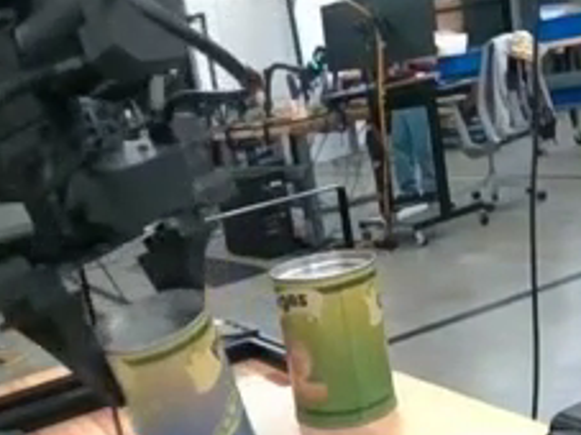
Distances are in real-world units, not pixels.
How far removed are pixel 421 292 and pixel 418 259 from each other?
59.2 cm

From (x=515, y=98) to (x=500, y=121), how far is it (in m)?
0.172

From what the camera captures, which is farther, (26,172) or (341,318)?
(341,318)

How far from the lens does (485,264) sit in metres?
4.138

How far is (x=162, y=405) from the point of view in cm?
44.4

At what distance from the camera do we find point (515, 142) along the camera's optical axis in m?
5.283

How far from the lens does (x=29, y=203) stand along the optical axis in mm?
437

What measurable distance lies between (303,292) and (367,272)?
0.040 meters

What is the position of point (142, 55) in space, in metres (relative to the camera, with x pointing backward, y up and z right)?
(-0.395, 0.075, -0.070)

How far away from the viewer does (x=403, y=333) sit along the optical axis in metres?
3.347

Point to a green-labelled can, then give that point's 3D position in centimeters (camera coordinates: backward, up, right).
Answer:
[341, 336], at (-50.6, -7.3, 3.0)

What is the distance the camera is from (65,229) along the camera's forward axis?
1.423ft

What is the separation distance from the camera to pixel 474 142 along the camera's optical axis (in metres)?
5.065

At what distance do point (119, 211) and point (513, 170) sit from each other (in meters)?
5.146

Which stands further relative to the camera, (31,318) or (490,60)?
(490,60)

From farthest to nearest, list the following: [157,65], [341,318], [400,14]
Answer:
1. [400,14]
2. [341,318]
3. [157,65]

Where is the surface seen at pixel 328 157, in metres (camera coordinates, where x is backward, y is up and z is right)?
(-4.898, 0.333, 0.208)

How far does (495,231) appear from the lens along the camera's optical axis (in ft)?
15.546
